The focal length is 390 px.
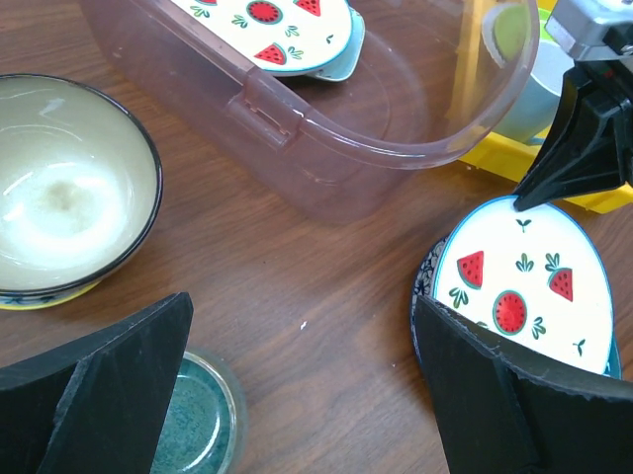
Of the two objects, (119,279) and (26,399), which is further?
(119,279)

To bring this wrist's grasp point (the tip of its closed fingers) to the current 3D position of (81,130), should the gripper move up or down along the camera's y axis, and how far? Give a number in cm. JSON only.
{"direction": "up", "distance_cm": 9.4}

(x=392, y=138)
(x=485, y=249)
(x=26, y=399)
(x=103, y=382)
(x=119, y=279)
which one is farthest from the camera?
(x=392, y=138)

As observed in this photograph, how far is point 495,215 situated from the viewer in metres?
0.342

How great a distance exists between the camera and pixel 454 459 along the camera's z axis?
106 millimetres

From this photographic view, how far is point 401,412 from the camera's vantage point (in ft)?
1.080

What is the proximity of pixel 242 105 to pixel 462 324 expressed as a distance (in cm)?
19.0

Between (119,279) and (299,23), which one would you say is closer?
(119,279)

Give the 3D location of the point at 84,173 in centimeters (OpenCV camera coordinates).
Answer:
(-16.0, -4.5, 25.6)

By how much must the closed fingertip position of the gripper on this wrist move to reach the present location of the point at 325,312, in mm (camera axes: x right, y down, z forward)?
(11, 41, 201)

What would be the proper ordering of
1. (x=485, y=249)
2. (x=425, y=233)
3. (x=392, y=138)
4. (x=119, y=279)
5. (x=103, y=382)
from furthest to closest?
(x=392, y=138) > (x=425, y=233) > (x=485, y=249) > (x=119, y=279) > (x=103, y=382)

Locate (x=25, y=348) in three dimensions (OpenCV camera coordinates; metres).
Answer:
(-0.223, 0.081, 0.285)

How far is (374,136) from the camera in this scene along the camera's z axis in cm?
44.2

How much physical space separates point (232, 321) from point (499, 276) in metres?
0.240

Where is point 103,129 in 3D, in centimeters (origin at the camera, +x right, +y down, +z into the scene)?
(-13.9, -7.0, 24.2)

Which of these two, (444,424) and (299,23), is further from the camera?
(299,23)

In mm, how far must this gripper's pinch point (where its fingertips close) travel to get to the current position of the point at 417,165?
137

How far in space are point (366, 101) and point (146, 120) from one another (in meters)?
0.246

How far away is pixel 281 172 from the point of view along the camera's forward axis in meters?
0.327

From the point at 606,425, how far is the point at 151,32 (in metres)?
0.324

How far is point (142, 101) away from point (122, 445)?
0.380 meters

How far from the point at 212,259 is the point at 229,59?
173 mm

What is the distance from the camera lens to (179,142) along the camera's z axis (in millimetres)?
383

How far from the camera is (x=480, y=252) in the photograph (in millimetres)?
338

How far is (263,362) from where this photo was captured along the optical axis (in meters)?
0.320

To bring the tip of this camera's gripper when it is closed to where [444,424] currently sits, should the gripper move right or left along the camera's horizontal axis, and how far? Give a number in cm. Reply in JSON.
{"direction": "right", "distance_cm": 4.4}

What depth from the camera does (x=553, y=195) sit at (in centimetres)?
32.9
